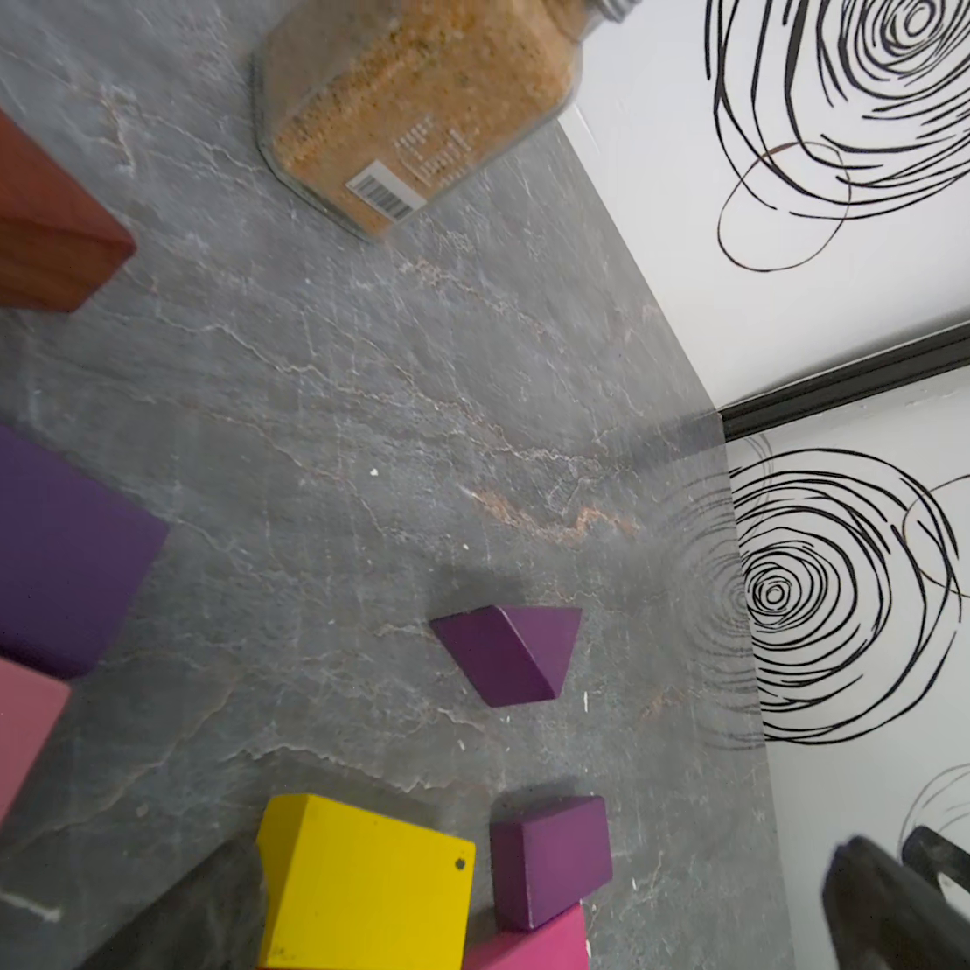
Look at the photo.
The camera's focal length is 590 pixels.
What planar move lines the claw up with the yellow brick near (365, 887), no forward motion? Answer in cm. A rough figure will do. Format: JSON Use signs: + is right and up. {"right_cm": -4, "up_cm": -4}
